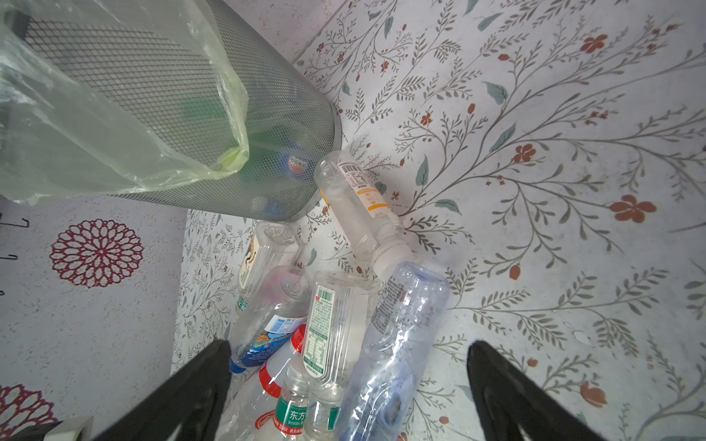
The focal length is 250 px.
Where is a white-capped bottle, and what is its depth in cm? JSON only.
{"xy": [371, 225], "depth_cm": 23.3}
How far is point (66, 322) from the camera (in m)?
0.55
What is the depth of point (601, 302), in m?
0.16
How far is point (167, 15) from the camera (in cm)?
18.0
